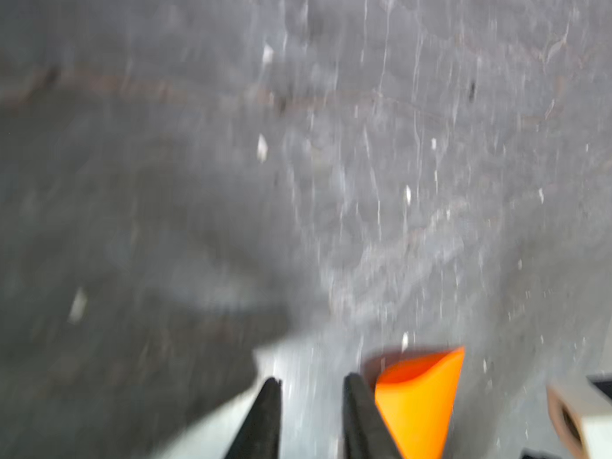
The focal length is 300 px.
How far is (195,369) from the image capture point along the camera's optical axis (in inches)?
3.37

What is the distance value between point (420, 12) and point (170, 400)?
15.1 centimetres

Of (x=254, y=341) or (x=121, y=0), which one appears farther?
(x=254, y=341)

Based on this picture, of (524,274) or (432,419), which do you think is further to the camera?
(524,274)

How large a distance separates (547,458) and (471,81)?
0.240 meters

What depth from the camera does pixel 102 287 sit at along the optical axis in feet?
0.228

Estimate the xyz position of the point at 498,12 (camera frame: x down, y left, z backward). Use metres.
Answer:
(-0.102, -0.097, -0.145)

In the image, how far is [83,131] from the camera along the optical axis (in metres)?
0.063

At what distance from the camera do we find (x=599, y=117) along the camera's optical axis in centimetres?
27.5

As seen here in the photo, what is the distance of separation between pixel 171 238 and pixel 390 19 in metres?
0.102

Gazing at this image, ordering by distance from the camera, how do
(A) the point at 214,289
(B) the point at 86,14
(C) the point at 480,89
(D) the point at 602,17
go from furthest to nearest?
(D) the point at 602,17, (C) the point at 480,89, (A) the point at 214,289, (B) the point at 86,14

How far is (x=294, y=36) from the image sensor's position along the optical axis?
0.282 ft

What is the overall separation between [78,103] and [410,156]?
11.1 centimetres

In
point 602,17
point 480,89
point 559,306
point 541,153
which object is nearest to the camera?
point 480,89

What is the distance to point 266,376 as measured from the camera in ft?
0.328

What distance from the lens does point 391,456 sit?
6.7 cm

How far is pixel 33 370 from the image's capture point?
0.065m

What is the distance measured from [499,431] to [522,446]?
9.3 cm

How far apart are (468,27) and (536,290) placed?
219 millimetres

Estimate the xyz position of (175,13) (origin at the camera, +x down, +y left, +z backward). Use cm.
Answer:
(-4.7, 3.0, -6.8)

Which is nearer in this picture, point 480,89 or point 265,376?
point 265,376

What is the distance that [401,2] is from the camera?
107mm

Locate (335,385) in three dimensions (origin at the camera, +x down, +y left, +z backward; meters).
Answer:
(0.060, -0.012, -0.121)
